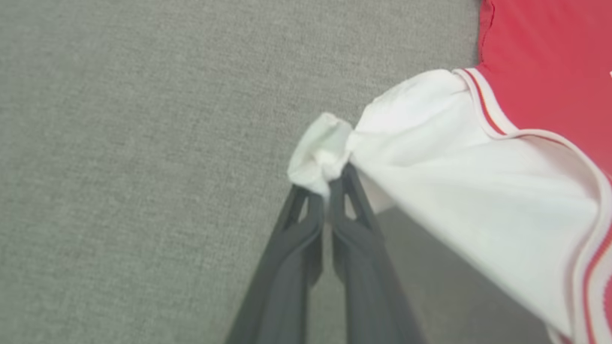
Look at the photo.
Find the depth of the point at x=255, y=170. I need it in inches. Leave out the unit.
7.4
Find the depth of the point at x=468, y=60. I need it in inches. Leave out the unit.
8.8
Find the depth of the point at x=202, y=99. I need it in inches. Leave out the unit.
8.0
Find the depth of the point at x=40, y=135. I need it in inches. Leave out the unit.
7.6
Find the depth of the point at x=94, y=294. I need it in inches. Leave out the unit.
6.5
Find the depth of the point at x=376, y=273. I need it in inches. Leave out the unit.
2.8
